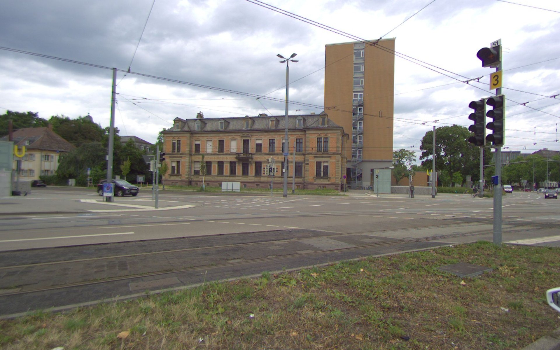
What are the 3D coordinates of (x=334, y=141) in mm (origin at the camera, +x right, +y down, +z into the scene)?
(9125, -6081, 50214)

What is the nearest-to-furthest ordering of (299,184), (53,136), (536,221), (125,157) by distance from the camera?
1. (536,221)
2. (299,184)
3. (125,157)
4. (53,136)

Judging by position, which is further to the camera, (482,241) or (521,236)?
(521,236)

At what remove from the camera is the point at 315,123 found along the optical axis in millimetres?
51643

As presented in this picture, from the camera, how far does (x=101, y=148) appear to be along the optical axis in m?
60.1

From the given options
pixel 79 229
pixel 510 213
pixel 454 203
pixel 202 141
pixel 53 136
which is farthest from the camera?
pixel 53 136

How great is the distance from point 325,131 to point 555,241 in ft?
144

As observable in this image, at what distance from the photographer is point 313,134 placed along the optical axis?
51.2m

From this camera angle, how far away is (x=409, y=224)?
1073 cm

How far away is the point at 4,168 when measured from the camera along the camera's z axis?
22.3m

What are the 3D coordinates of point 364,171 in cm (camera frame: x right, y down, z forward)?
(2177, -131, 7606)

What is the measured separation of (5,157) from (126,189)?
8932 mm

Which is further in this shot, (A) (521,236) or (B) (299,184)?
(B) (299,184)

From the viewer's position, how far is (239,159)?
5523 cm

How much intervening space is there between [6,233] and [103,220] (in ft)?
9.43

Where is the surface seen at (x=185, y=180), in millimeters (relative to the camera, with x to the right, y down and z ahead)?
(-19159, 640, 57175)

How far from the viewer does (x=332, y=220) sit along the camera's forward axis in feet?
37.2

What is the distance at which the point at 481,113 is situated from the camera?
682 centimetres

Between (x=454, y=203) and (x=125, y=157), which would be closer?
(x=454, y=203)

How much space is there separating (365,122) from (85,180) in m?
65.3

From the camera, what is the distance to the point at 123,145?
59.6 metres

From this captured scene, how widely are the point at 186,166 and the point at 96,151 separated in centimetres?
1915

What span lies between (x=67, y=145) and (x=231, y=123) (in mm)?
40796
